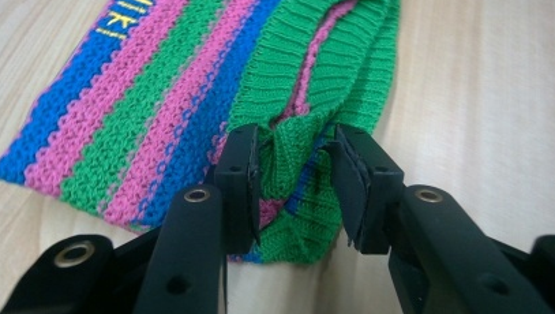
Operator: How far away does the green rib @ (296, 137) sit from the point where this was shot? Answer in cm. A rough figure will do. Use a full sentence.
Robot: In this image, the depth of the green rib @ (296, 137) is roughly 10 cm.
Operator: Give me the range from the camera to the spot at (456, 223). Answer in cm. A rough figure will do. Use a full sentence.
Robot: The range from the camera to the spot at (456, 223) is 6 cm.
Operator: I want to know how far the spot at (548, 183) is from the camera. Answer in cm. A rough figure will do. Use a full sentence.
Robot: Looking through the camera, the spot at (548, 183) is about 10 cm away.
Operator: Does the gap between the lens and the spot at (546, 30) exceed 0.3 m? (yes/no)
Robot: No
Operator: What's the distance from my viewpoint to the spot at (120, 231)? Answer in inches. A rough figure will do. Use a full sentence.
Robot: The spot at (120, 231) lies at roughly 4 in from the camera.
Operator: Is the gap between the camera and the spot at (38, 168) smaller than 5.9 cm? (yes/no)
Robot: No
